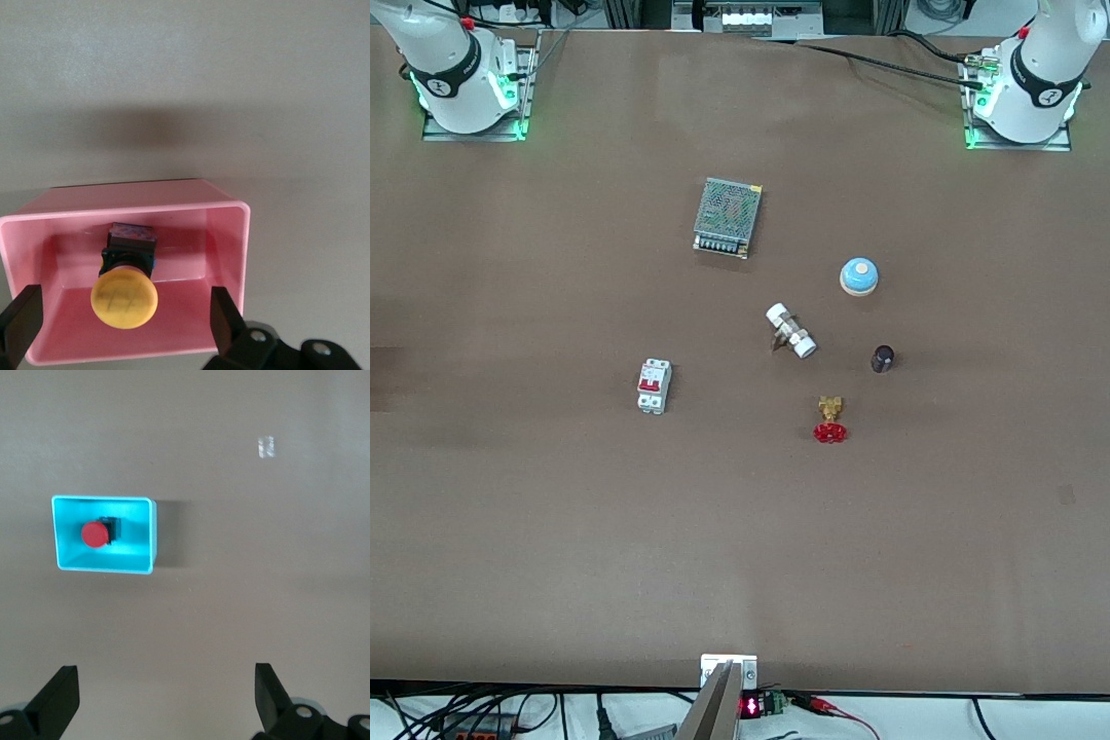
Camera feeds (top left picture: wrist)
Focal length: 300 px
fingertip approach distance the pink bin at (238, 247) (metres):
0.023
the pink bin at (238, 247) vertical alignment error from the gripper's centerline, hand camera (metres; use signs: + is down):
-0.019
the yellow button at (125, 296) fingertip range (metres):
0.006
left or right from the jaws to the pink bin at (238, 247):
right
